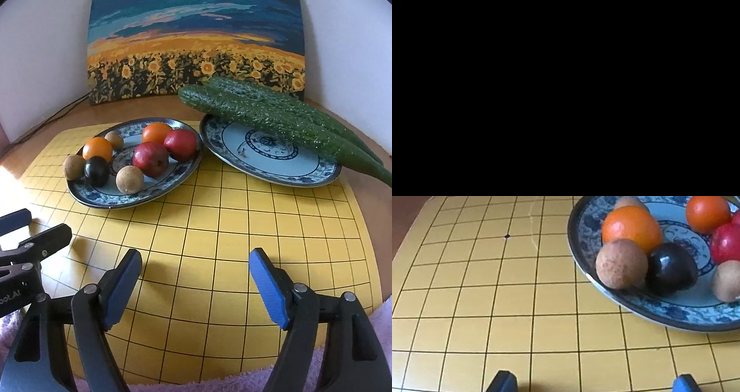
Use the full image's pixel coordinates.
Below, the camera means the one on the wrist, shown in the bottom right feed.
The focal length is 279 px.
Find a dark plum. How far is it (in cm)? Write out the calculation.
Position in the image: (671, 267)
Opposite edges: (659, 246), (677, 291)
Apparent size = sqrt((677 - 659)^2 + (291 - 246)^2) = 48 px
True size: about 2.5 cm
Distance from the camera = focal length * true size / apparent size = 279 * 2.5 / 48 = 14.5 cm
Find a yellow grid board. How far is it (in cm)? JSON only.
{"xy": [513, 312], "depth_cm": 14.9}
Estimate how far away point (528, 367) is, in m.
0.130
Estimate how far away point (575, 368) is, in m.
0.131
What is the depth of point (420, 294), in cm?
15.3
